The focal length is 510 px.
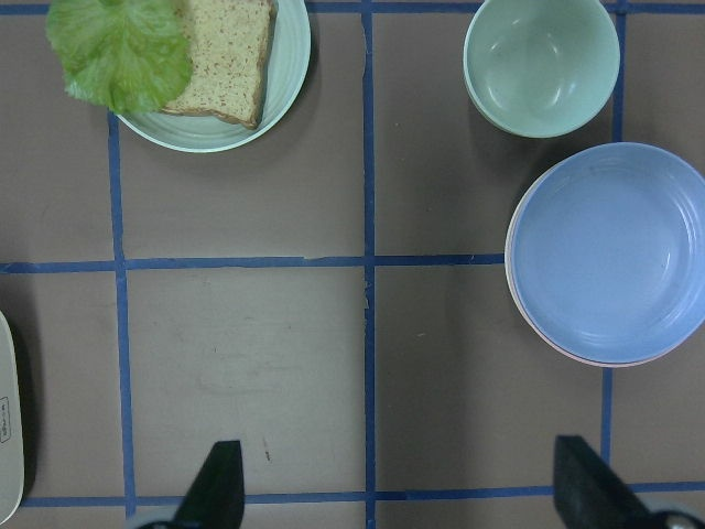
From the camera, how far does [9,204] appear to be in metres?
0.490

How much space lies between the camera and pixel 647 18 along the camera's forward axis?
19.36 inches

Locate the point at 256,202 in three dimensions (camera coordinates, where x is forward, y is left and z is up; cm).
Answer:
(49.6, 9.6, 6.2)

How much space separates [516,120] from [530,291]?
0.531 feet

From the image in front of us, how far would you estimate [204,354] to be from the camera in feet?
1.658

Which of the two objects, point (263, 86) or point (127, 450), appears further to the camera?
point (127, 450)

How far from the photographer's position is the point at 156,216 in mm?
494

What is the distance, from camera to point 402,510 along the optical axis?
52.4 cm

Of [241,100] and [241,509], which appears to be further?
[241,100]

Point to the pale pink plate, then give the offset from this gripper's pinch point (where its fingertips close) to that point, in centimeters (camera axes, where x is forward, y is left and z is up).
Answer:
(510,270), offset (31.4, -13.1, 5.4)

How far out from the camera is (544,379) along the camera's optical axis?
518 millimetres

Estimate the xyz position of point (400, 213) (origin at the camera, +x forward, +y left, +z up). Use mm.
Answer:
(501, -44, 52)

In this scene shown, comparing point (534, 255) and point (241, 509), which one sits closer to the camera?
point (241, 509)

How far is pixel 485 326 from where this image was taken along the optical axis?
1.680ft

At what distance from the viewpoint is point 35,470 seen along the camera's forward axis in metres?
0.511

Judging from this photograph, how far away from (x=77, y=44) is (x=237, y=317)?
0.914ft

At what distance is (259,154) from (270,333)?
174 millimetres

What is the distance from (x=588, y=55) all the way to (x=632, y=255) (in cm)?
19.5
